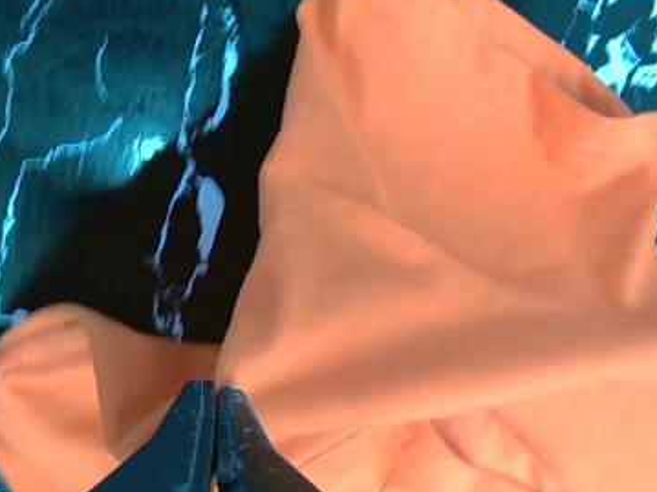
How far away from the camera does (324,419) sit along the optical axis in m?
0.20

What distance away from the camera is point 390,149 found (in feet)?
0.74

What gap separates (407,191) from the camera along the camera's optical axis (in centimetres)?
22.5

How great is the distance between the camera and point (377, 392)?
0.21 metres

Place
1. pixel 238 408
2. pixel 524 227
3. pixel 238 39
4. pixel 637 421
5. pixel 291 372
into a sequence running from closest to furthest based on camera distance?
pixel 238 408, pixel 291 372, pixel 238 39, pixel 524 227, pixel 637 421

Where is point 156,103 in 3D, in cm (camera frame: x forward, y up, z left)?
(21.6, 4.3, 5.2)

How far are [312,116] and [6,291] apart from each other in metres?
0.11

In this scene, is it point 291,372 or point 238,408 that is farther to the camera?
point 291,372

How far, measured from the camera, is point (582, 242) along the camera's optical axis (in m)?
0.25

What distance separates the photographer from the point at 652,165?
0.25 m

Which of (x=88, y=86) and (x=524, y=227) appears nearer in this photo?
(x=88, y=86)

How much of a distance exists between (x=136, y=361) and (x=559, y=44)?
0.18 meters

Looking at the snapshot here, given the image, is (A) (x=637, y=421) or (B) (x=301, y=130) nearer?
(B) (x=301, y=130)

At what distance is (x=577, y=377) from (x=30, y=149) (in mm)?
188

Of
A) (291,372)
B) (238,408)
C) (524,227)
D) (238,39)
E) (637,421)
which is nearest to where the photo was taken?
(238,408)

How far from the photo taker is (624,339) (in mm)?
248

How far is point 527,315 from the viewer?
0.23m

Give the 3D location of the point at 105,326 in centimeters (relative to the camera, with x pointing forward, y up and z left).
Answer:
(22.0, -2.5, 7.1)

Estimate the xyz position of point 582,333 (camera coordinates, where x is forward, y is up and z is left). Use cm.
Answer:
(24.0, -2.9, -8.1)

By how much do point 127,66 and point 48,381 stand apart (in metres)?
0.10

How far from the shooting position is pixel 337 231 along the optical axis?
0.669ft

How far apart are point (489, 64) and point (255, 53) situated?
0.246 ft
